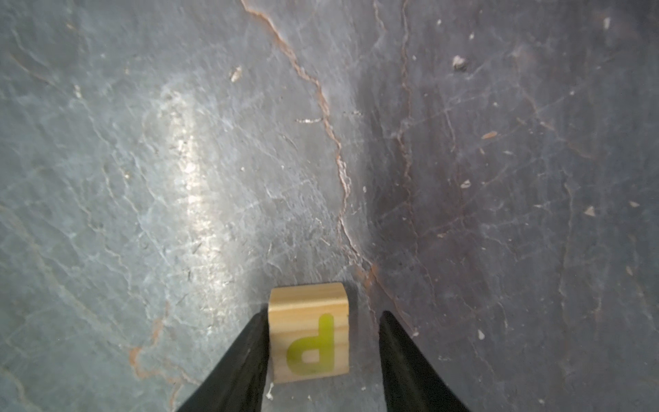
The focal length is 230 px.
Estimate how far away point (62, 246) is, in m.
0.09
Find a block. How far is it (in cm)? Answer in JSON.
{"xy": [307, 311], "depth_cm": 8.8}
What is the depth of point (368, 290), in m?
0.10
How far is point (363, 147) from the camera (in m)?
0.09
